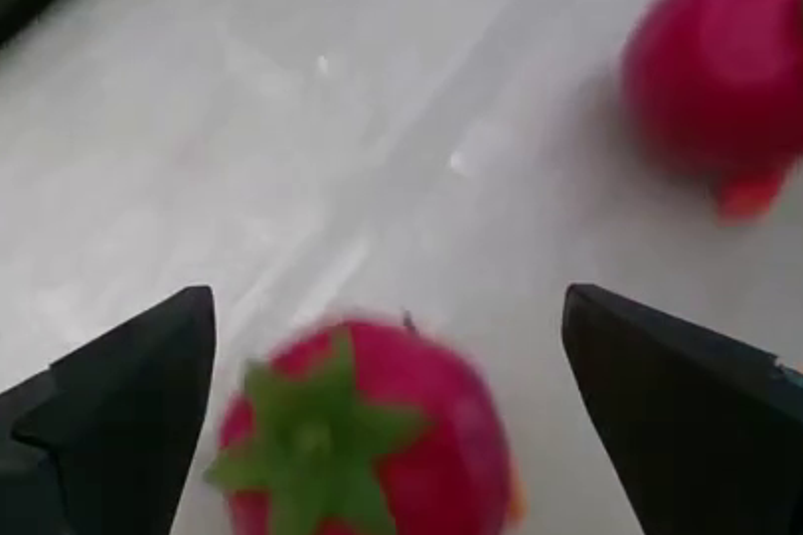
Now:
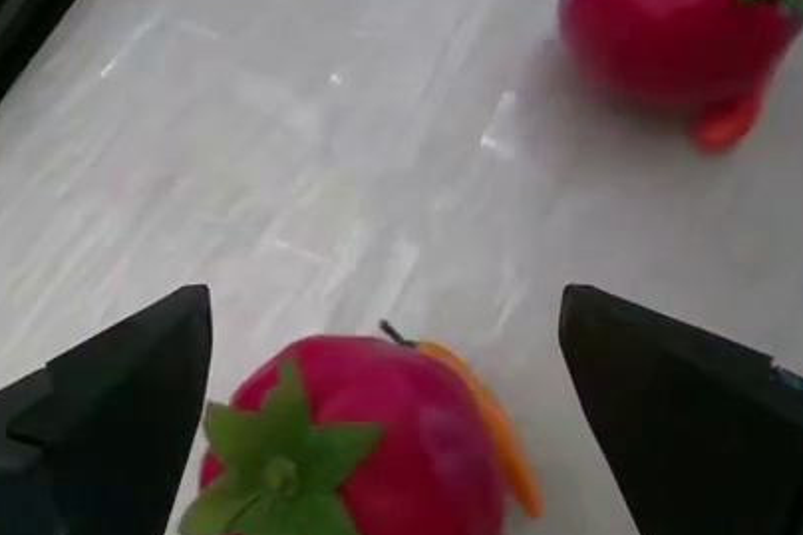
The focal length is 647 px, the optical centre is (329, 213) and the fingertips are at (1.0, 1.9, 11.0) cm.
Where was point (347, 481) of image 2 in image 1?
[380, 457]
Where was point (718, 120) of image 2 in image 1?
[742, 190]
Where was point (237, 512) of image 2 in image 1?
[265, 470]
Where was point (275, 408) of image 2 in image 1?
[317, 377]
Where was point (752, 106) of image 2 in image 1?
[777, 184]
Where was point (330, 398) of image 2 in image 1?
[372, 377]
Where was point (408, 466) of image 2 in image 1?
[438, 450]
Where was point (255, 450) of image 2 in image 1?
[290, 413]
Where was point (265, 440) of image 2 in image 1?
[301, 405]
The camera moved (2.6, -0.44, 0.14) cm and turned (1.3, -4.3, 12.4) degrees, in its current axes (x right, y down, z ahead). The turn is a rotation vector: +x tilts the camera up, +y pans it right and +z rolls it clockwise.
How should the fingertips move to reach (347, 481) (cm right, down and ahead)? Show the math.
In image 1: (380, 457)
Lens distortion: small
Without the rotation = (380, 457) rotated by (-1.3, 4.3, -12.4) degrees = (484, 454)
Parallax in x = 484 - 347 = 137 px
Pixels from centre = 484 - 329 = 155 px
Depth = (focal length × move right - pixels from centre × move ahead) / parallax = (647 × 2.6 - 155 × 0.14) / 137 = (1682.2 - 21.7) / 137 = 1660.5 / 137 = 12.1 cm
Right of the camera = (x - centre x) × depth / focal length = (347 - 329) × 12.1 / 647 = 0.3 cm
Down from the camera = (y - centre y) × depth / focal length = (481 - 213) × 12.1 / 647 = 5.0 cm
From the fingertips = (right, down, depth) - fingertips = (0.3, 5.0, 12.1) - (1.0, 1.9, 11.0) = (-0.7, 3.1, 1.1) cm
Would the fingertips close on that exact spot? no
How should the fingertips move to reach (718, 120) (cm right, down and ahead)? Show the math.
In image 1: (742, 190)
Lens distortion: small
Without the rotation = (742, 190) rotated by (-1.3, 4.3, -12.4) degrees = (798, 106)
Parallax in x = 798 - 718 = 80 px
Pixels from centre = 798 - 329 = 469 px
Depth = (focal length × move right - pixels from centre × move ahead) / parallax = (647 × 2.6 - 469 × 0.14) / 80 = (1682.2 - 65.66) / 80 = 1616.54 / 80 = 20.2 cm
Right of the camera = (x - centre x) × depth / focal length = (718 - 329) × 20.2 / 647 = 12.1 cm
Down from the camera = (y - centre y) × depth / focal length = (120 - 213) × 20.2 / 647 = -2.9 cm
From the fingertips = (right, down, depth) - fingertips = (12.1, -2.9, 20.2) - (1.0, 1.9, 11.0) = (11.1, -4.8, 9.2) cm
Would the fingertips close on that exact spot? no
